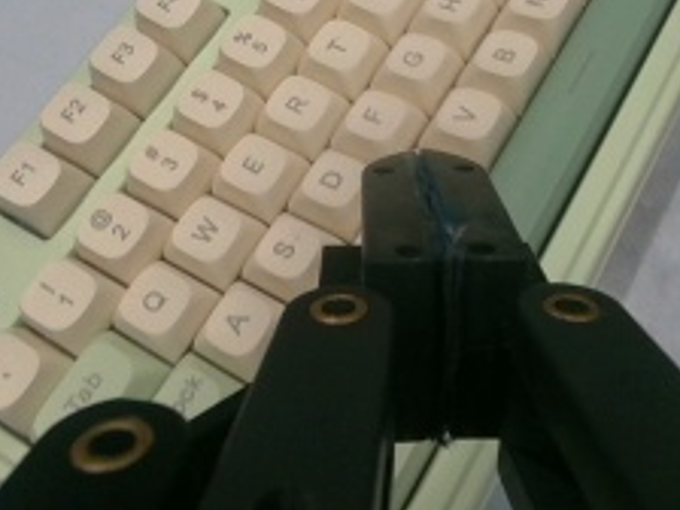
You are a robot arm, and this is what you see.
camera range to the green space bar located at (596, 71) (inches): 6
distance camera to the spot at (472, 371) (inches): 3
which nearer the spot at (347, 371) or the spot at (645, 125): spot at (347, 371)
the spot at (632, 256) z-depth (inches): 6
